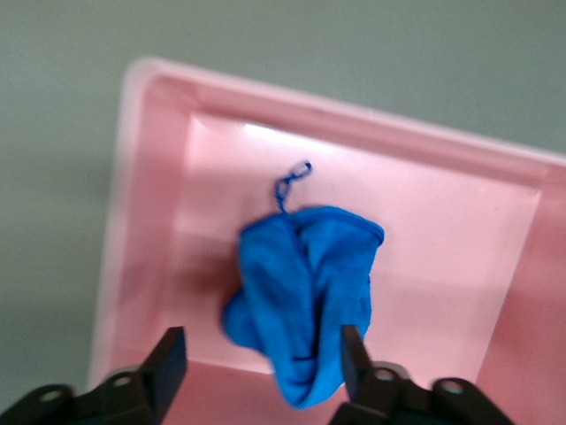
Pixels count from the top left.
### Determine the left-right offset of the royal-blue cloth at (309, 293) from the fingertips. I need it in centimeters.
right by 3.0

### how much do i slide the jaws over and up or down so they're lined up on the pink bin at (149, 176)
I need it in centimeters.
left by 7.3 and up by 7.7

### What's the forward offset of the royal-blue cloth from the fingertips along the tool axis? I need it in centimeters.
9.0

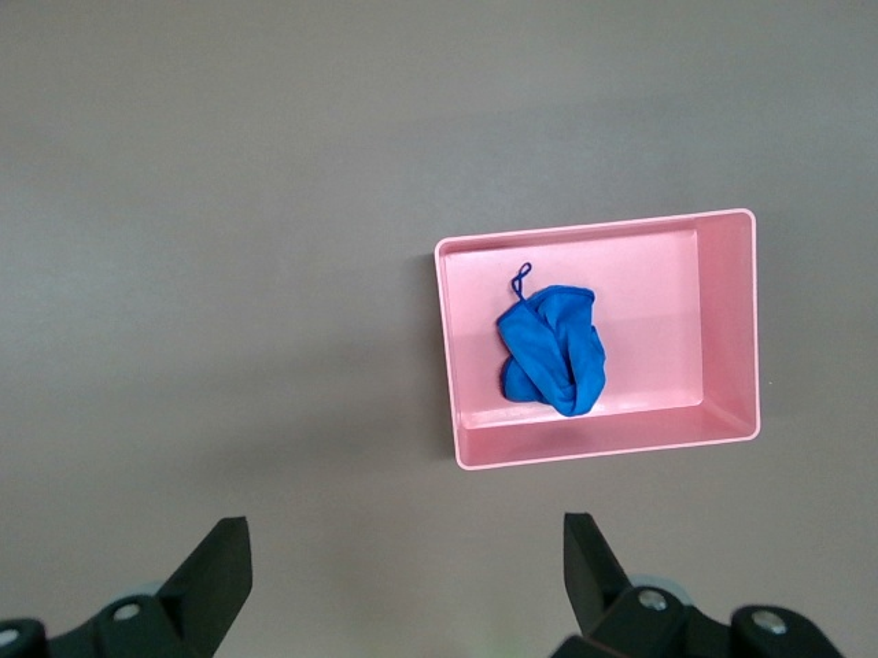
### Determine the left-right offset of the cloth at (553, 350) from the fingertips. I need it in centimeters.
right by 13.8

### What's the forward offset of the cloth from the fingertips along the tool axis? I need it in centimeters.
42.7

